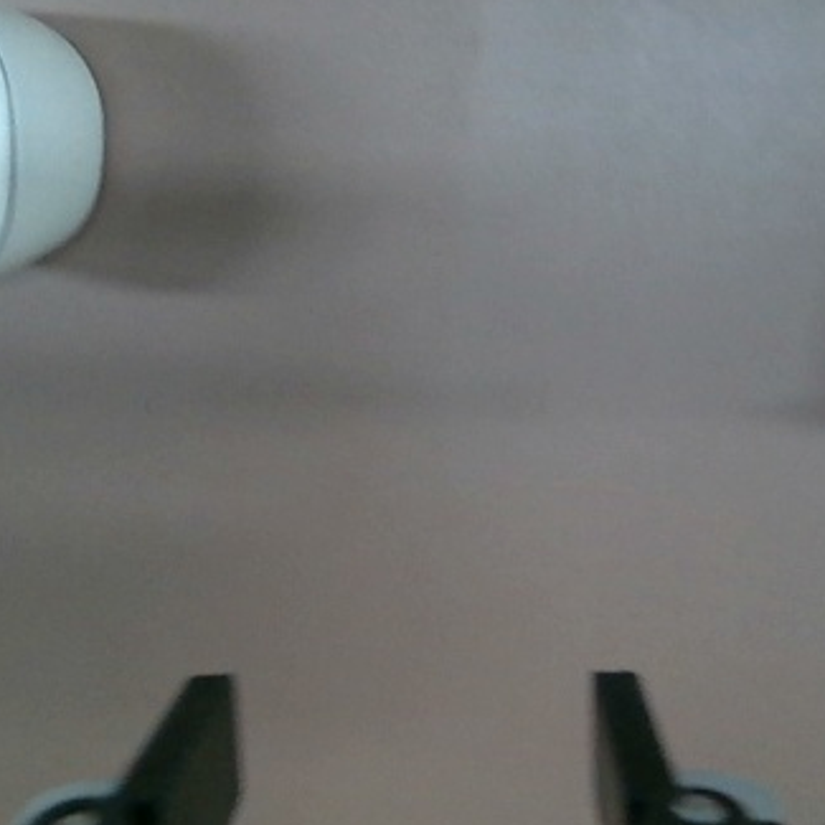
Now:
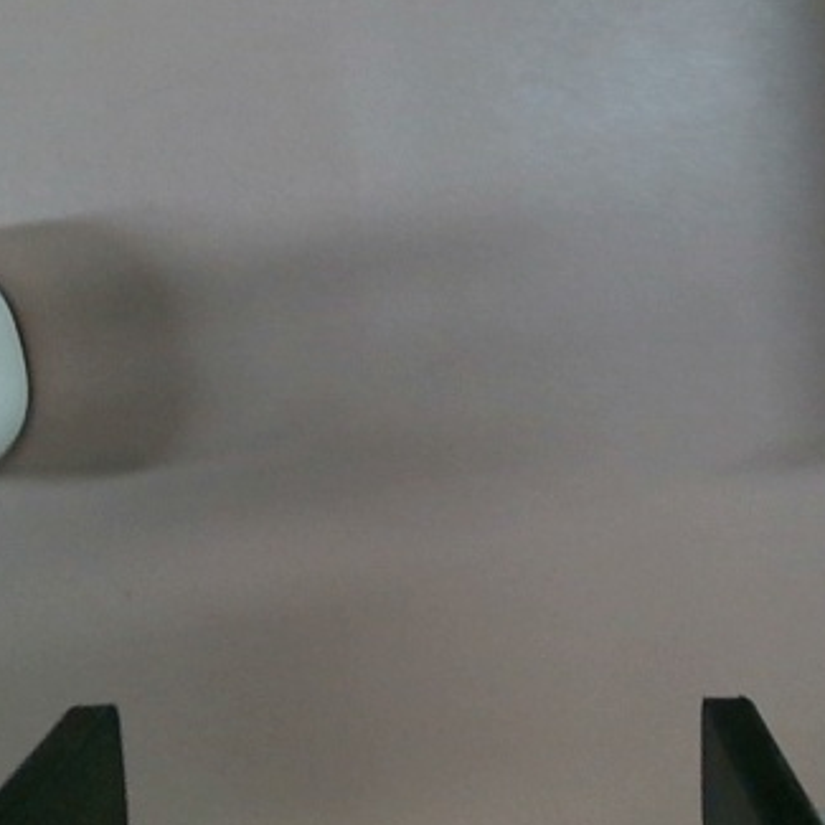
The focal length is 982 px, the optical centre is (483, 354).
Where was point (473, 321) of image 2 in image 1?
[551, 218]
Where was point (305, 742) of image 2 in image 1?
[287, 589]
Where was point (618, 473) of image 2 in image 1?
[648, 394]
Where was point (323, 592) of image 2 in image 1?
[341, 448]
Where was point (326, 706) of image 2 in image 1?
[315, 559]
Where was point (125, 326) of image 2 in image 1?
[211, 144]
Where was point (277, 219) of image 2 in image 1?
[388, 75]
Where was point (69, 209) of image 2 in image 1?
[183, 15]
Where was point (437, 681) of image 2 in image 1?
[429, 556]
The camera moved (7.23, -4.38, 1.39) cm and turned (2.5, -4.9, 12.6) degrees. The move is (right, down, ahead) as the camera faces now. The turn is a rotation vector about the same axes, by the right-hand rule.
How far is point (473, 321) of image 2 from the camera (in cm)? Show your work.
Match in image 1: (551, 218)
Lens distortion: small
With the camera's turn undone = (551, 218) rotated by (-2.5, 4.9, -12.6) degrees = (608, 239)
Shift in x = 608 − 473 = 135 px
Pixels from centre = 608 − 483 = 125 px
Depth = (focal length × move right − pixels from centre × move ahead) ÷ shift = (982 × 7.23 − 125 × 1.39) ÷ 135 = (7099.86 − 173.75) ÷ 135 = 6926.11 ÷ 135 = 51.3 cm
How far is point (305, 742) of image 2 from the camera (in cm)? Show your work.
Match in image 1: (287, 589)
Lens distortion: small
With the camera's turn undone = (287, 589) rotated by (-2.5, 4.9, -12.6) degrees = (431, 660)
Shift in x = 431 − 305 = 126 px
Pixels from centre = 431 − 483 = -52 px
Depth = (focal length × move right − pixels from centre × move ahead) ÷ shift = (982 × 7.23 − (-52) × 1.39) ÷ 126 = (7099.86 − (-72.28)) ÷ 126 = 7172.14 ÷ 126 = 56.9 cm
